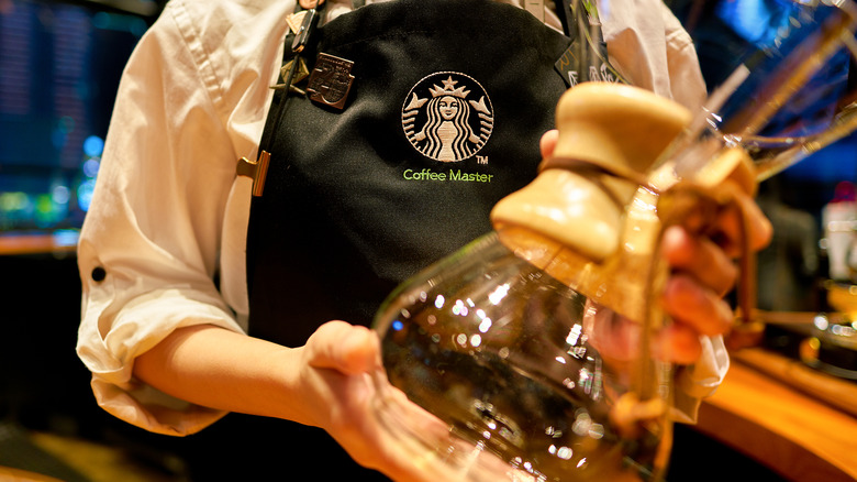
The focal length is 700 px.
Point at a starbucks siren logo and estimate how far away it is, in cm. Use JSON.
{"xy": [447, 117], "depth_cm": 54.6}
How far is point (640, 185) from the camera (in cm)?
32.3
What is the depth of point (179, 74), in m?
0.584
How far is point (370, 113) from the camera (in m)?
0.559
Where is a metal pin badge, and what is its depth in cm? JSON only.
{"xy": [331, 80], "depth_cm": 57.3}
